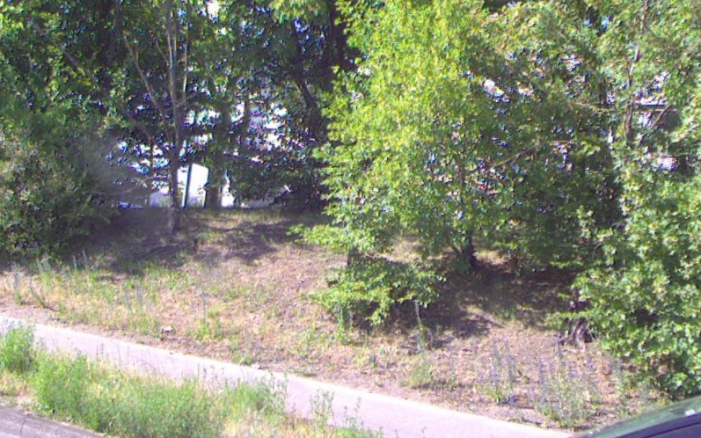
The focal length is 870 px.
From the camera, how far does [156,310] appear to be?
43.5ft

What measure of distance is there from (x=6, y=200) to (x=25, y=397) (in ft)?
28.9

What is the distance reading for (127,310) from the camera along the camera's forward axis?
13023mm

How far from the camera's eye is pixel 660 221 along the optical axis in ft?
29.7

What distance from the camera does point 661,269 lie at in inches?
361

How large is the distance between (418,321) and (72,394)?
6.17m

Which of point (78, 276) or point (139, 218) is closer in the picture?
point (78, 276)

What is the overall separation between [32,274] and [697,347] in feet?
36.8

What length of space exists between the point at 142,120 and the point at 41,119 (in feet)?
10.9

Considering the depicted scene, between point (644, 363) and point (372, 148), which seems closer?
point (644, 363)

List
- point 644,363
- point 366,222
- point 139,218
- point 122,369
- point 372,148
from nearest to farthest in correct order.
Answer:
point 122,369 < point 644,363 < point 372,148 < point 366,222 < point 139,218

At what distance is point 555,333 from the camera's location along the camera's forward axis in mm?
11330

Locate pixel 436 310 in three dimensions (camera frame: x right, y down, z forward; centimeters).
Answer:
(122, 126, 1242)

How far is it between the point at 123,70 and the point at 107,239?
3478 millimetres

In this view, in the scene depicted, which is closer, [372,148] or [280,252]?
[372,148]

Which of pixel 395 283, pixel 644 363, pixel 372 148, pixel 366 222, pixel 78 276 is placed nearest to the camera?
pixel 644 363

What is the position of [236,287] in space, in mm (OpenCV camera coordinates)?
(-1865, 1082, 14058)

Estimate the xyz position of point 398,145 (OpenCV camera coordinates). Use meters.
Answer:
(0.59, -0.87, 10.86)

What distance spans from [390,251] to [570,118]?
3269 millimetres

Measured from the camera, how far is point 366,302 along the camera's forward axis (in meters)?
12.2

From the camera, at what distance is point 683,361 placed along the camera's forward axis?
31.8 ft

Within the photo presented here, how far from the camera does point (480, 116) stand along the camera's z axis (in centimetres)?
1151

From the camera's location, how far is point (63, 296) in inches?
550
